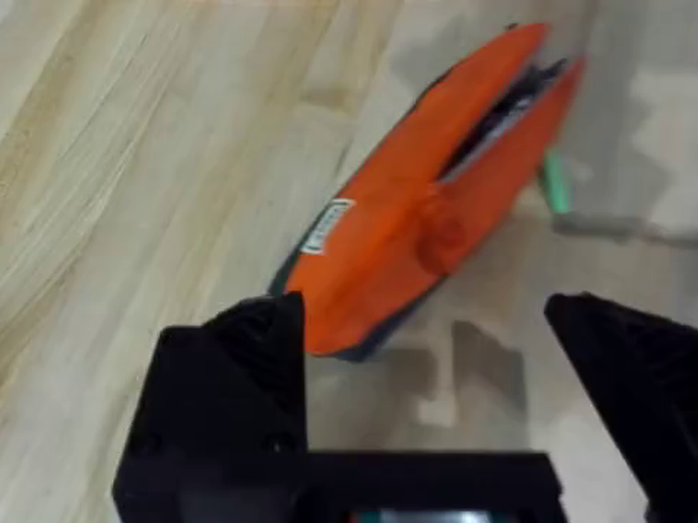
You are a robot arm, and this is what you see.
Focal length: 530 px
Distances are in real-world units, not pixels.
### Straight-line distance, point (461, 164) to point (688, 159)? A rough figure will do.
8 inches.

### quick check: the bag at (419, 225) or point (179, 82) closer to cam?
The bag at (419, 225).

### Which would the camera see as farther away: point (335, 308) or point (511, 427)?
Point (511, 427).

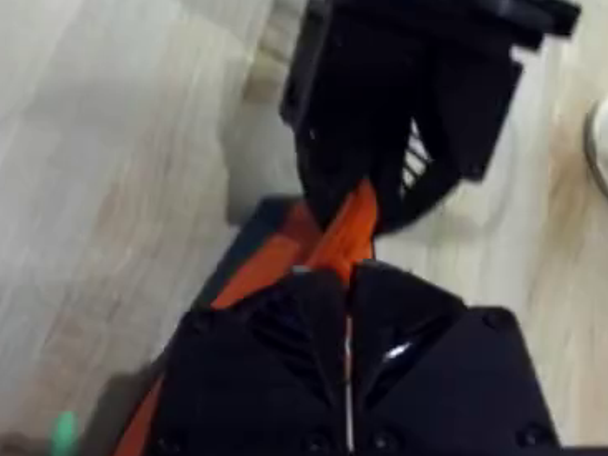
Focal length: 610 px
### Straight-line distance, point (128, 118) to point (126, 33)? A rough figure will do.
2 inches.

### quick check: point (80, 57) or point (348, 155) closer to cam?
Point (348, 155).

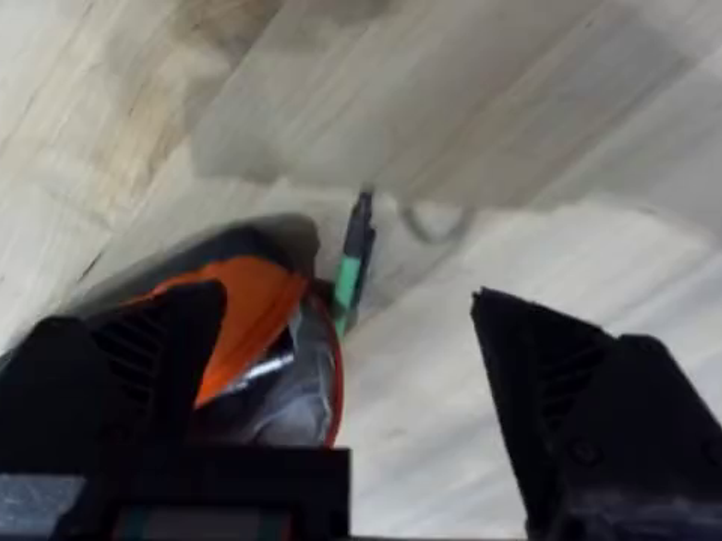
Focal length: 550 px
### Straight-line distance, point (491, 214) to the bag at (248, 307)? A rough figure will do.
5 inches.

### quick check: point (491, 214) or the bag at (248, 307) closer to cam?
The bag at (248, 307).

